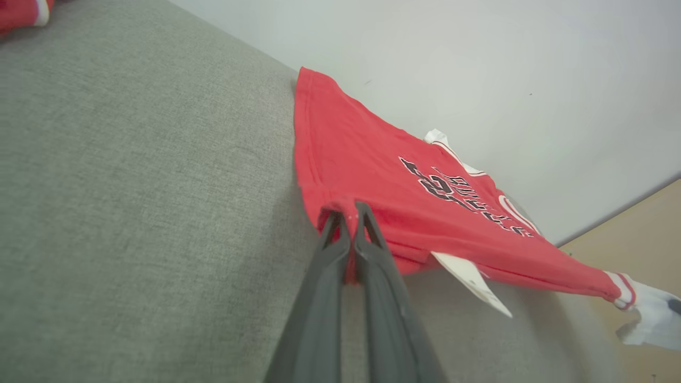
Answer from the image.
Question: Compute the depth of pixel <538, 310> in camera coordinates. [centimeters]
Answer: 31.3 cm

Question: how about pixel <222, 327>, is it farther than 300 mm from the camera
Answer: no

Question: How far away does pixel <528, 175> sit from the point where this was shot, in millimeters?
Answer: 842 mm

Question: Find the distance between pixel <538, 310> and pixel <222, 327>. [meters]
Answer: 0.365 m

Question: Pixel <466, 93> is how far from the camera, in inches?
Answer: 24.2 in

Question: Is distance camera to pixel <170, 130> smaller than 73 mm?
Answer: no

